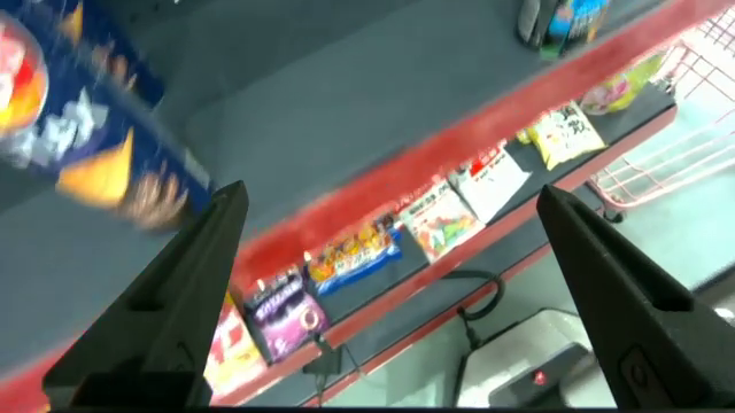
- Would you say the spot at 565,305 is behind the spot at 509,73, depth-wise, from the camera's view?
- yes
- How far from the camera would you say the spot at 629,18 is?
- about 33.8 cm
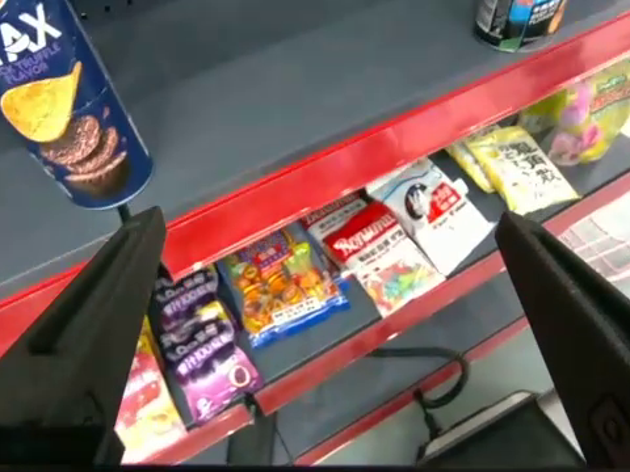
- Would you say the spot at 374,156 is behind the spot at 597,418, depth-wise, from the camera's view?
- yes
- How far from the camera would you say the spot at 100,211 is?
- about 29.4 cm
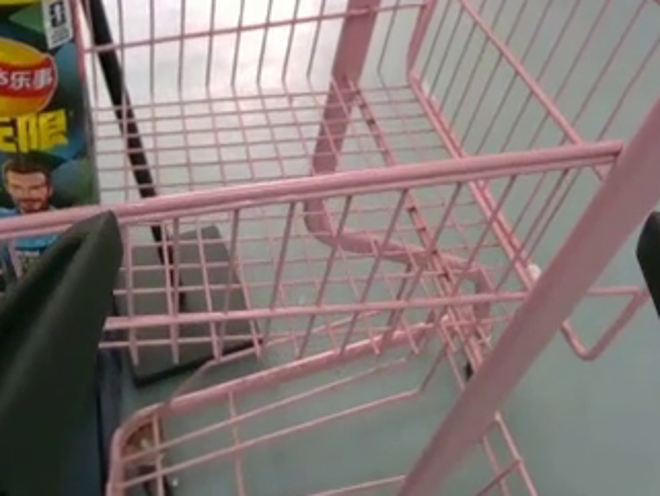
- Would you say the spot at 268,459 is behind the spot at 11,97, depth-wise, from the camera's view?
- yes
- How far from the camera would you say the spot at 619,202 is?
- about 31.7 cm
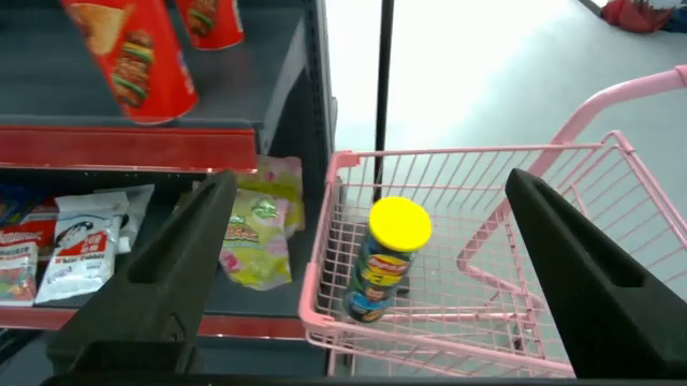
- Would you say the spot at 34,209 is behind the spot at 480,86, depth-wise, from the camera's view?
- no
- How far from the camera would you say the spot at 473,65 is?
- about 215.6 cm
